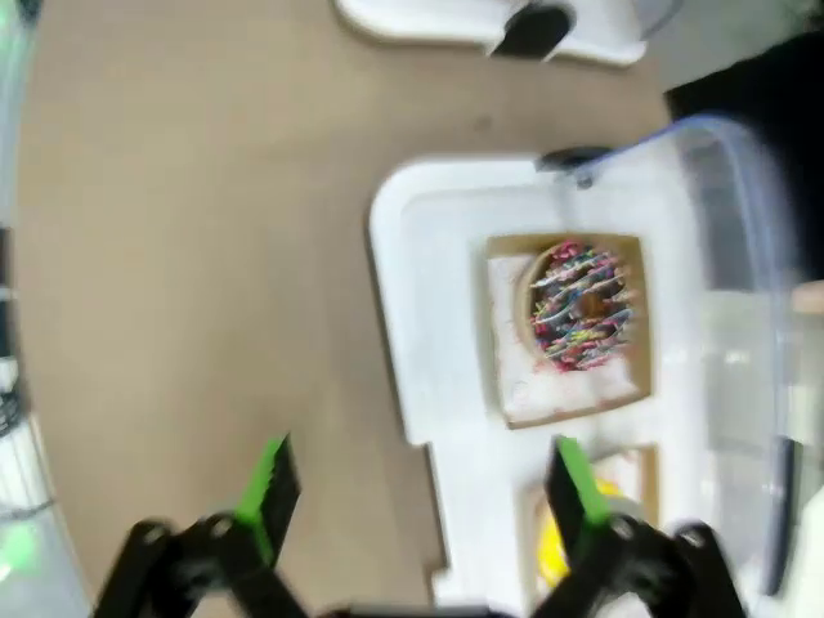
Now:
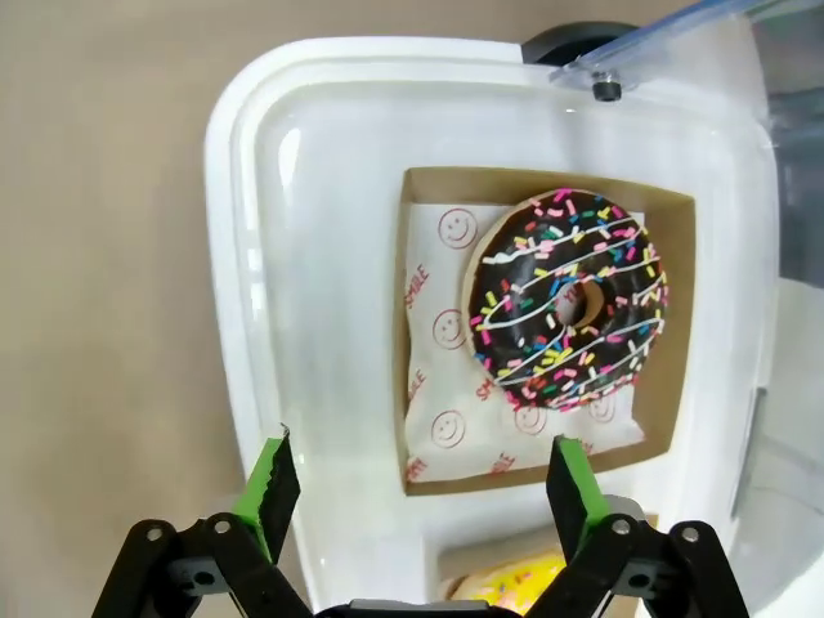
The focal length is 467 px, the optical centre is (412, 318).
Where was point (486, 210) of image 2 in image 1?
[524, 258]
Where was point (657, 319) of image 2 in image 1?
[627, 309]
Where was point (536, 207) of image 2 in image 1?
[553, 254]
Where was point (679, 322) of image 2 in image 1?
[641, 308]
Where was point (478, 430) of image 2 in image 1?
[534, 395]
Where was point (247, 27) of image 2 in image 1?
[368, 152]
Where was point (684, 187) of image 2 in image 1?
[631, 229]
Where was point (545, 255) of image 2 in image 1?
[563, 279]
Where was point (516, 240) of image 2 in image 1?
[546, 272]
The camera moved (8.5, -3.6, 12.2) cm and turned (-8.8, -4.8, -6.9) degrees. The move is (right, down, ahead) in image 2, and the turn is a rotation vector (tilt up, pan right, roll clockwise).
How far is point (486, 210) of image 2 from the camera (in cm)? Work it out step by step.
Same point in image 1: (524, 258)
Lens distortion: small
Corrected for the turn = (524, 258) rotated by (8.8, 4.8, 6.9) degrees = (582, 198)
Disparity in x = 582 - 486 = 96 px
Pixels from centre = 582 - 412 = 170 px
Depth = (focal length * move right - pixels from centre * move ahead) / disparity = (467 * 8.5 - 170 * 12.2) / 96 = (3969.5 - 2074) / 96 = 1895.5 / 96 = 19.7 cm
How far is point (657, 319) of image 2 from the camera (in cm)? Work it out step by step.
Same point in image 1: (627, 309)
Lens distortion: too large to triangulate
Depth by eye: about 18.4 cm
